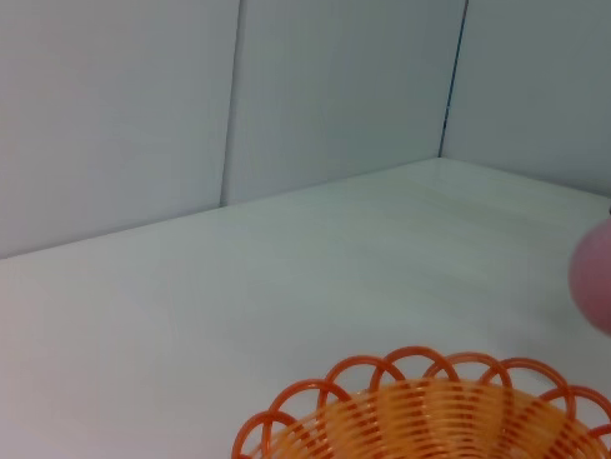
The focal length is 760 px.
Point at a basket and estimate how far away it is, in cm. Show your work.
Location: (440, 414)
Opposite edges: (274, 402), (609, 402)
Size in the image = 609 - 274 = 335 px
Real size ≈ 13.2 cm
Depth = focal length * real size / size in the image = 760 * 13.2 / 335 = 29.9 cm
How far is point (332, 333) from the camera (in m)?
0.431
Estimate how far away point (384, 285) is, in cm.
50.5
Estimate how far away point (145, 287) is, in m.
0.461
